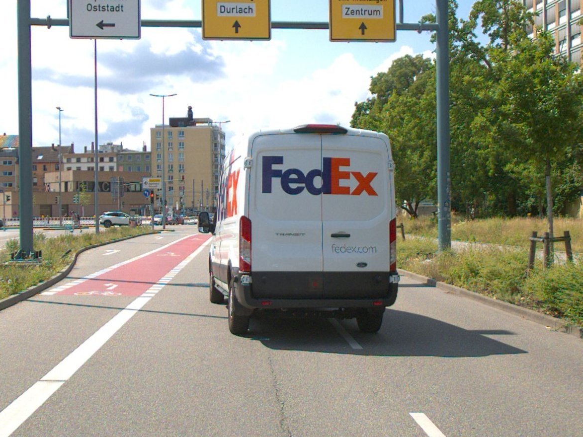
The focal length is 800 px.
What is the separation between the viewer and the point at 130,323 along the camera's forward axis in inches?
438

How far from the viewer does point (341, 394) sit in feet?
22.6

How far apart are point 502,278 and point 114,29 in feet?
36.2

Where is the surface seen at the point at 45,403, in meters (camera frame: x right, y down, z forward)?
(-2.04, 1.47, 6.61)

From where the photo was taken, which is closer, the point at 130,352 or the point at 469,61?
the point at 130,352

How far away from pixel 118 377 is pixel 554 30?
9.34m

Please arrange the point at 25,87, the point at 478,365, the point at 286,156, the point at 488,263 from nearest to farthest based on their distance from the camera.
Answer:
the point at 478,365 < the point at 286,156 < the point at 488,263 < the point at 25,87

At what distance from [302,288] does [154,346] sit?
1848mm

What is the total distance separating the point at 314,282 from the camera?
9327 mm

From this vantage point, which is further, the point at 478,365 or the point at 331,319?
the point at 331,319

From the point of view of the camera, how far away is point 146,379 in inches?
293

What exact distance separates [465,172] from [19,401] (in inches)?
1776

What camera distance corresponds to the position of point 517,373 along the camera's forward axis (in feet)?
26.2

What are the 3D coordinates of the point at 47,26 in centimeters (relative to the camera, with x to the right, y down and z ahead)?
(-604, -454, 1963)

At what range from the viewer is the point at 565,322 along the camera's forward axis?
36.1 feet

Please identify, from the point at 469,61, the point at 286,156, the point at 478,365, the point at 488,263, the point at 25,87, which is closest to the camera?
the point at 478,365

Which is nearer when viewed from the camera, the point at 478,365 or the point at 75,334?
the point at 478,365

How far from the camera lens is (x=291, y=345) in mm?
9499

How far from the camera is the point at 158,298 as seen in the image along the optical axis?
1459 cm

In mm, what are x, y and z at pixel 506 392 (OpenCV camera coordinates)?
(1873, 1450, 7093)

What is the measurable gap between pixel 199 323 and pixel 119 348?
7.72 ft

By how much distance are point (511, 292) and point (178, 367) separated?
7.75 m

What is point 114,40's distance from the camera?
20176 millimetres
